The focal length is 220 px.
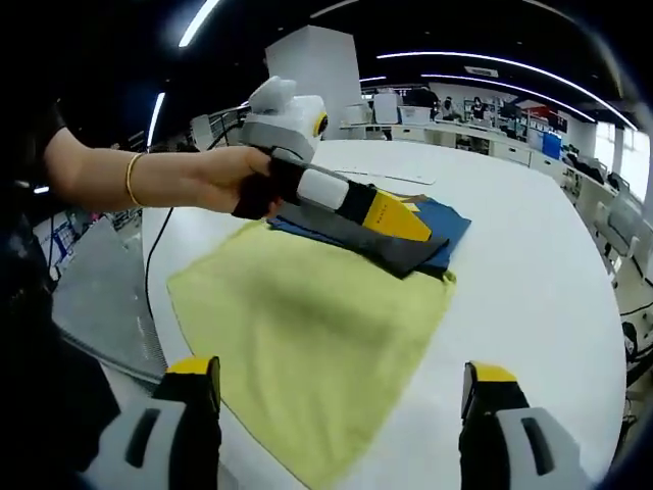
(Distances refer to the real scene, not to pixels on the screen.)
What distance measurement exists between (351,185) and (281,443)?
19.0 cm

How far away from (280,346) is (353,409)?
0.291 feet

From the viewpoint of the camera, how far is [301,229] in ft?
1.109

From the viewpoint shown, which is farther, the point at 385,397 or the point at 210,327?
the point at 210,327

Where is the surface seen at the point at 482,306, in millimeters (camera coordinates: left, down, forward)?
(-150, 46, 185)

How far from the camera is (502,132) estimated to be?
10.352 feet

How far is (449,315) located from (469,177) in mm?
491

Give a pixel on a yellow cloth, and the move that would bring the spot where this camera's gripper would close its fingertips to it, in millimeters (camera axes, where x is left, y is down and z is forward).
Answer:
[316,347], offset (30, 21, 53)

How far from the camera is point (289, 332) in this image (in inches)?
7.72

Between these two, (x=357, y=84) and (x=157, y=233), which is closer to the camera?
(x=157, y=233)

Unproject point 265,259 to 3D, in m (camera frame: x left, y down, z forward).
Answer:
(0.101, -0.003, 0.291)

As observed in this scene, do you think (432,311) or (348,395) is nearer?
(348,395)

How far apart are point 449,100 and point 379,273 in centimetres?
695.3

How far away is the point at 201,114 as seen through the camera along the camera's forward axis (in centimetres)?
401.9

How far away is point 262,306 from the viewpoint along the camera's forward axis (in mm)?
225

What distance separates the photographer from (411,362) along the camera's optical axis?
157 mm

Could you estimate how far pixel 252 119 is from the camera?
0.146m

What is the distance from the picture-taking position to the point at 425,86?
4433 millimetres
